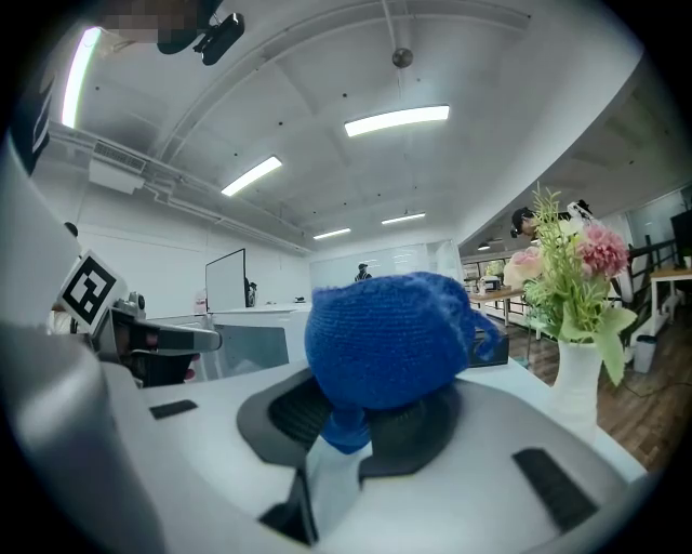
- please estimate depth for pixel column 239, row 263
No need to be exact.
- 2.0 m
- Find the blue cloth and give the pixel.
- column 389, row 334
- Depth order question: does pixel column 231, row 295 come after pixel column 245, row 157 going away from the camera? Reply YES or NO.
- NO
